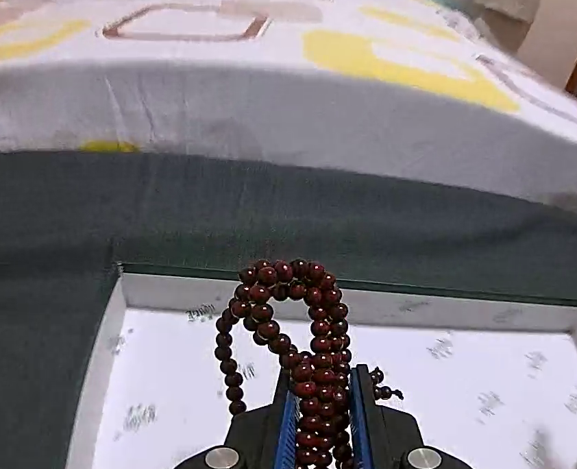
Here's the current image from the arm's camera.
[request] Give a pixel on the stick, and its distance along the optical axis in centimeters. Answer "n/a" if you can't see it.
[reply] n/a
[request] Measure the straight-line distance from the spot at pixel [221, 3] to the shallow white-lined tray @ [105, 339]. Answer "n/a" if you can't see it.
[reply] ~66 cm
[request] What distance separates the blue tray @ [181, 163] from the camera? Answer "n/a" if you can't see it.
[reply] n/a
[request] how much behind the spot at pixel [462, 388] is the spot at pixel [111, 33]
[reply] Approximately 25 cm.
